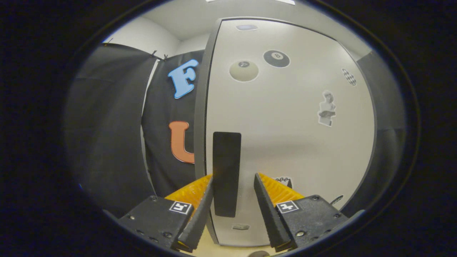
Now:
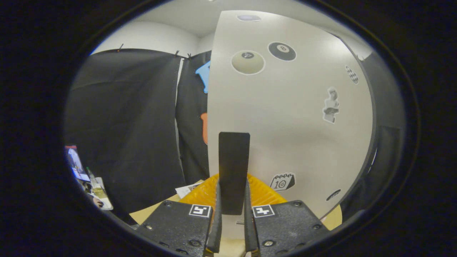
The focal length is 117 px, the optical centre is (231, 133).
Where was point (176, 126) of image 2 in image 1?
[142, 135]
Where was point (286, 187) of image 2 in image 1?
hidden
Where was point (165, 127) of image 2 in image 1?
[131, 134]
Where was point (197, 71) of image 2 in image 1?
[170, 74]
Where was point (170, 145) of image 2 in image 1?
[136, 155]
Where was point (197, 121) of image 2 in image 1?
[165, 130]
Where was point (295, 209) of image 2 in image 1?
on the gripper
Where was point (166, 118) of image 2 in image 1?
[132, 125]
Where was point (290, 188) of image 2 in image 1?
hidden
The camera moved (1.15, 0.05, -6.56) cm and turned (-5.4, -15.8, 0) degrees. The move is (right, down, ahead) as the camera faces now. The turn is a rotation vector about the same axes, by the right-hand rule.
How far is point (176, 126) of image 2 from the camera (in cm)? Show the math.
Same point in image 1: (142, 135)
Lens distortion: too large to triangulate
Depth by eye ≈ 102.9 cm
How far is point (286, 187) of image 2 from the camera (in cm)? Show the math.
Same point in image 1: hidden, so can't triangulate
Depth by eye ≈ 16.5 cm
